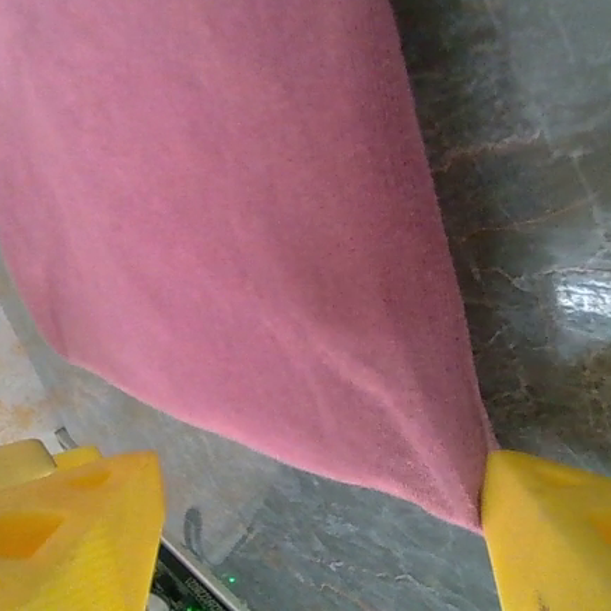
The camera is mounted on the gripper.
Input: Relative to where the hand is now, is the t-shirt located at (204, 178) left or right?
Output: left
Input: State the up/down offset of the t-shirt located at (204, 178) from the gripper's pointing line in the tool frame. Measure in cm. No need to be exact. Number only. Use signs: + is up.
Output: 4
